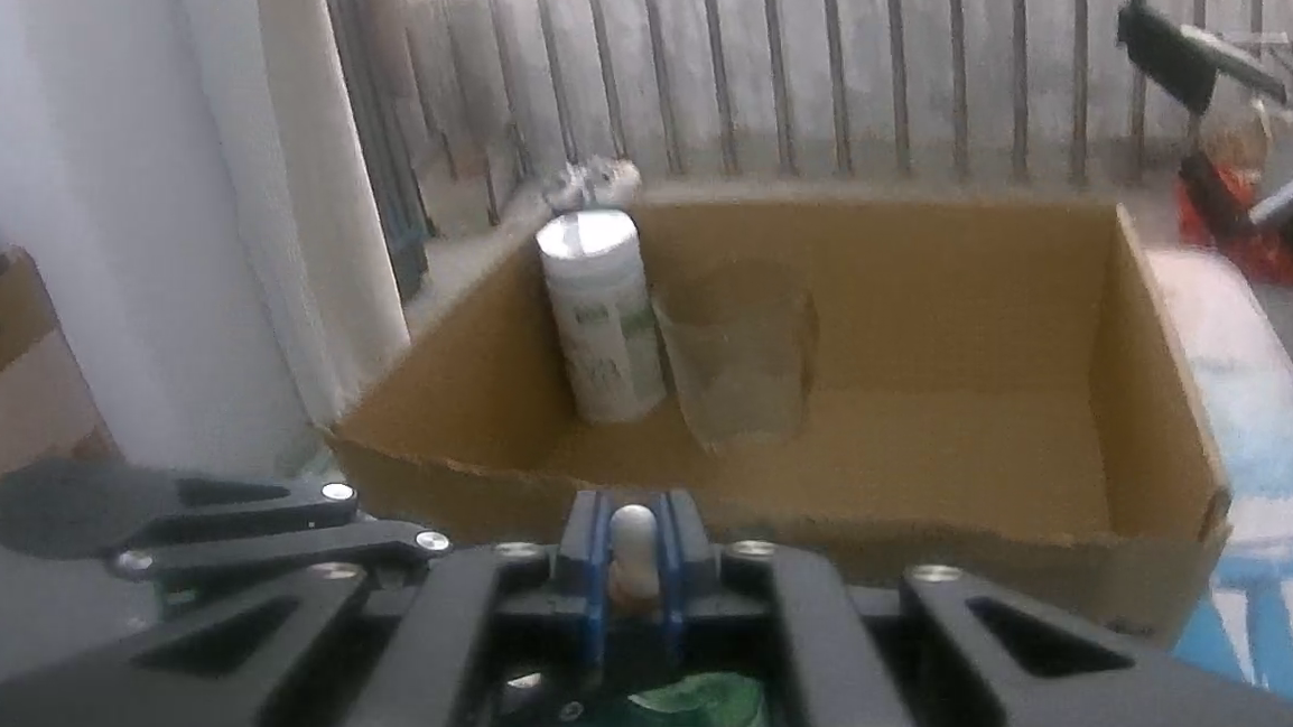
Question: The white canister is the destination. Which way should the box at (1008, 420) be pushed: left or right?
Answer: Left

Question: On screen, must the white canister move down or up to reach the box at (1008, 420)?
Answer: Down

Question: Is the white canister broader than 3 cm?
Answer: Yep

